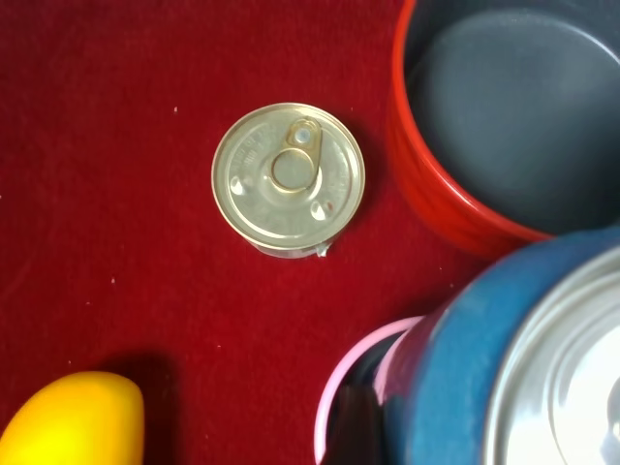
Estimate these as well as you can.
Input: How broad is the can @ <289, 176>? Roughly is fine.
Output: 7 cm.
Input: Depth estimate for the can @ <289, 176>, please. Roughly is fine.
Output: 26 cm.
